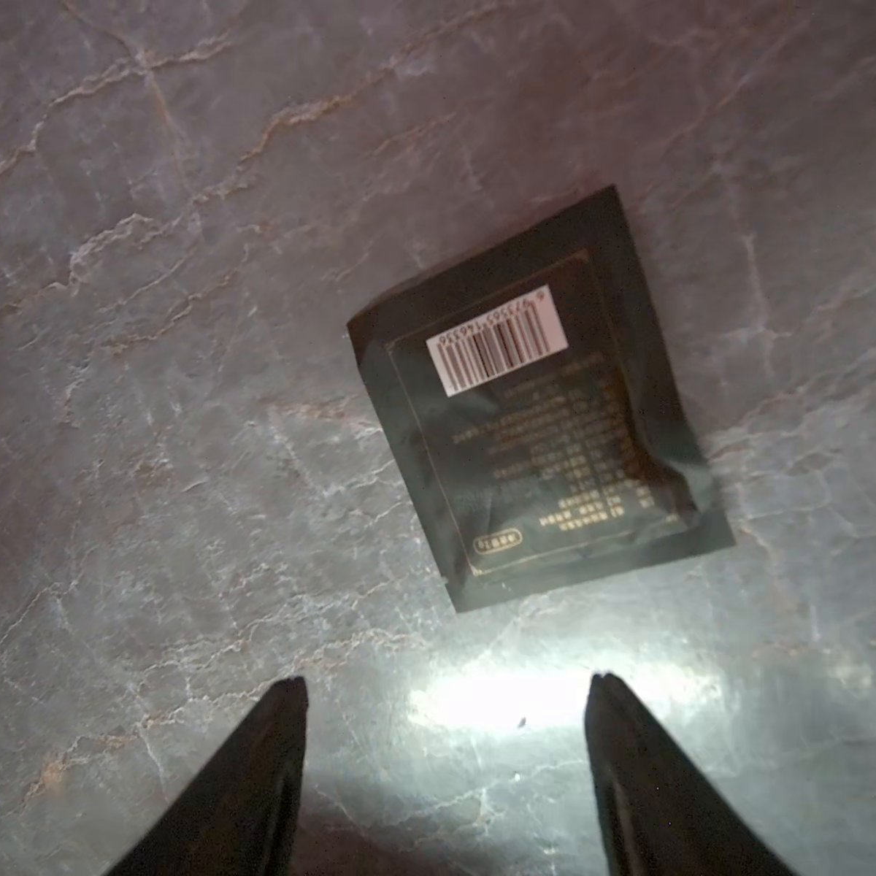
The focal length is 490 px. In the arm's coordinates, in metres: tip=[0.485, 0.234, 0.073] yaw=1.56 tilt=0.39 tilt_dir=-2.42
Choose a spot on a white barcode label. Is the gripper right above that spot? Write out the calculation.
White barcode label: pixel (498, 342)
Going straight down, the gripper lands at: (493, 575)
Error right in the image: about 0.000 m
Error up in the image: about 0.066 m
Image right, in the arm's axes = (cos(yaw), sin(yaw)) = (cos(1.56), sin(1.56)) = (0.011, 1.000)
Image up, in the arm's axes = (-sin(yaw), cos(yaw)) = (-1.000, 0.011)
Move = error right * image right + error up * image up = 0.000 * (0.011, 1.000) + 0.066 * (-1.000, 0.011) = (-0.066, 0.001) m
Target = tip + move = (0.485, 0.234) + (-0.066, 0.001) = (0.419, 0.235) m
Length of the move = sqrt((-0.066)^2 + 0.001^2) = 0.066 m
Lined up (within 0.02 m)? 0.066 >= 0.02, so no
